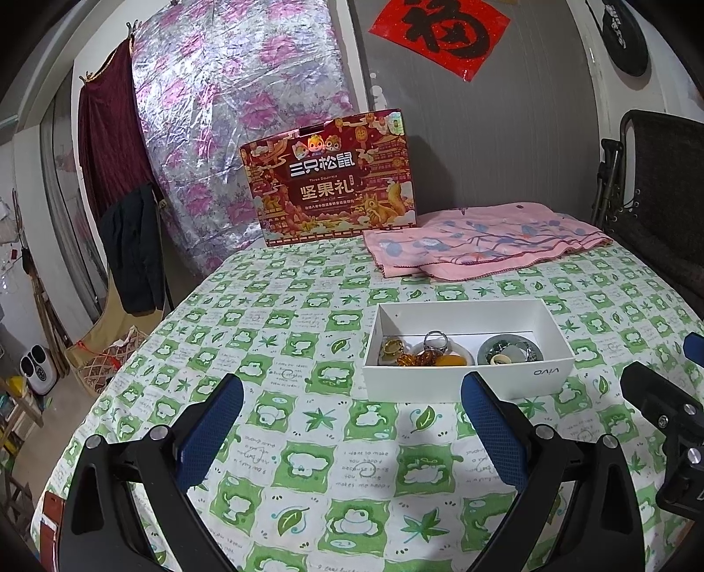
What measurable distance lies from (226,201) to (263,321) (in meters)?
0.588

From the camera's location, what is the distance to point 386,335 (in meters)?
0.307

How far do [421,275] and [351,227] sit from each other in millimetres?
280

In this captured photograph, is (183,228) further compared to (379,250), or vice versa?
(183,228)

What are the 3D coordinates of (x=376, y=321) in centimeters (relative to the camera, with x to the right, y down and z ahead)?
(2.4, 2.2, 27.1)

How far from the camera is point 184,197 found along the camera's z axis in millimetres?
766

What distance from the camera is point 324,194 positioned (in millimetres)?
595

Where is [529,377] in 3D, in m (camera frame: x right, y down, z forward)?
(0.147, 0.065, 0.184)

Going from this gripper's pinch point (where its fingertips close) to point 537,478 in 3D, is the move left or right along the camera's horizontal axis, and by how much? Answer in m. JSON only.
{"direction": "right", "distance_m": 0.044}

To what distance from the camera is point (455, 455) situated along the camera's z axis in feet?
0.564

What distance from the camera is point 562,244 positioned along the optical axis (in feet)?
1.277

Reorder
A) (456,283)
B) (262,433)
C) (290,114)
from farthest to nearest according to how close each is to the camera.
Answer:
(290,114)
(456,283)
(262,433)

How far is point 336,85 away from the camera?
0.553 metres

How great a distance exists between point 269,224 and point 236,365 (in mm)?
466

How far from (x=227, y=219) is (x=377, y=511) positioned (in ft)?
2.891

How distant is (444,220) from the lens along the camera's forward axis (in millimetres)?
631

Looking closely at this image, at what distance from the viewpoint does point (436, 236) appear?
0.520 meters

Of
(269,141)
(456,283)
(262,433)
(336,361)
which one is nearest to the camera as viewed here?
(262,433)

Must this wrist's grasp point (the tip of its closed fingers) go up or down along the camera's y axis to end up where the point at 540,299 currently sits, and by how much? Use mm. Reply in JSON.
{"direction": "up", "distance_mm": 35}

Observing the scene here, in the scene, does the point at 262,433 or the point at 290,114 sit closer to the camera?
the point at 262,433

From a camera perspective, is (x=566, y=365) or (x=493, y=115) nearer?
(x=566, y=365)

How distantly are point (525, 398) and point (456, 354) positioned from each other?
0.083m

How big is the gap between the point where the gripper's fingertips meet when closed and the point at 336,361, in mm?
157

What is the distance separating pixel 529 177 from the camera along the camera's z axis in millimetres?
647

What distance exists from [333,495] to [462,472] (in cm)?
9.6

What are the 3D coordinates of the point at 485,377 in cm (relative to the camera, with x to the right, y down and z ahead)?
(10.6, 6.2, 19.1)

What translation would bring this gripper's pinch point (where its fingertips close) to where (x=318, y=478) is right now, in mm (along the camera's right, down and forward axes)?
(-26, 101, 42)
